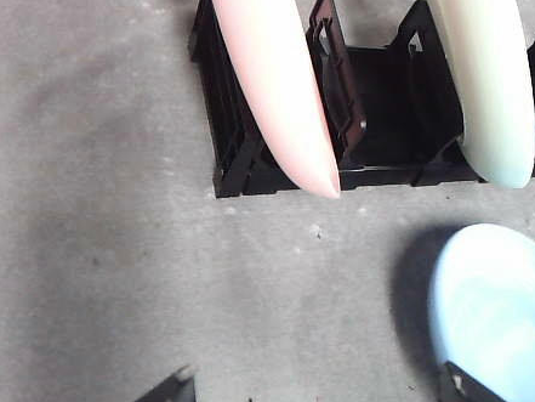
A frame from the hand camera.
**Question:** Tell me the sideways distance I'd have to cover to line up with the rack at (394, 114).
**Answer:** About 5.8 cm right, I think.

**Question:** Please tell me how far I should go up or down in the gripper frame to center on the rack at (394, 114).
**Answer:** 2.0 cm up in the tool frame.

**Question:** How far must the arm move sideways so the gripper is aligned with the blue plate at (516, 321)?
**Answer:** I'd say 15.1 cm right.

**Question:** What forward advance puts the fingertips level with the rack at (394, 114)?
**Answer:** About 33.0 cm along the axis.

